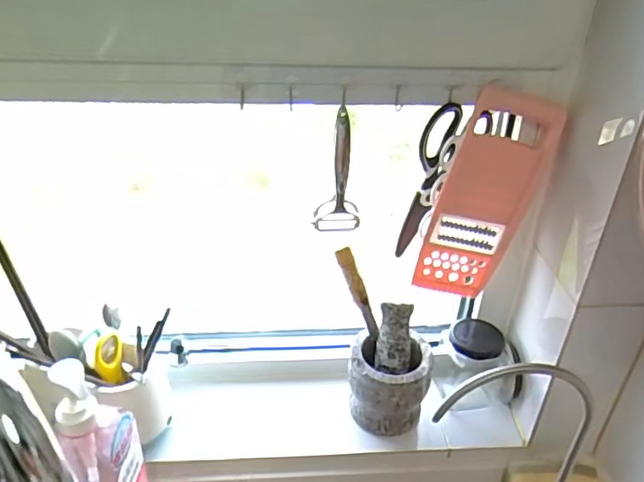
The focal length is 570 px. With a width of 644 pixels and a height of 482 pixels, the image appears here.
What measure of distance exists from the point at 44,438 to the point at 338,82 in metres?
0.424

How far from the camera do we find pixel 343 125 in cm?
61.2

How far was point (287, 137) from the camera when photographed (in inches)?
40.47

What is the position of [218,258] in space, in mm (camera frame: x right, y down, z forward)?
(-182, 31, 1003)

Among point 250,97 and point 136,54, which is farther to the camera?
point 136,54

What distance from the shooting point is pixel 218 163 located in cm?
101.8

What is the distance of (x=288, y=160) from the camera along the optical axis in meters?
1.031

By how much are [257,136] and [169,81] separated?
19.1 centimetres

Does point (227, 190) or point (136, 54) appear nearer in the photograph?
point (136, 54)

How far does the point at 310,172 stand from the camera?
103.6 centimetres

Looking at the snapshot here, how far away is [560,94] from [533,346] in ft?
1.091

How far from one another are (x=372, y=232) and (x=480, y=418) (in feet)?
1.054

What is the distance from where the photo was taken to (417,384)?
679 mm

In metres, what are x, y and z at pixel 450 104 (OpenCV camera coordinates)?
(0.138, -0.146, 0.603)

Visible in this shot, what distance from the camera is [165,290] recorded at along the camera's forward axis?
966mm

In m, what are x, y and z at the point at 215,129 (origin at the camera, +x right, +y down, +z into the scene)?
(-0.189, -0.199, 1.011)

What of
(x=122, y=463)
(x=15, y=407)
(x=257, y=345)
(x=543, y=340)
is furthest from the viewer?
(x=257, y=345)

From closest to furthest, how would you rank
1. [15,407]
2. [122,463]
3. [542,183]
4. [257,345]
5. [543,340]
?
[15,407] < [122,463] < [542,183] < [543,340] < [257,345]

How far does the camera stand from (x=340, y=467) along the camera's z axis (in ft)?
2.502

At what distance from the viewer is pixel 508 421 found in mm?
773

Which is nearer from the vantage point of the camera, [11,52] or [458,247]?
[458,247]

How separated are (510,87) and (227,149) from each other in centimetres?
54.6

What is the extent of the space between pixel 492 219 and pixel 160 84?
0.549m
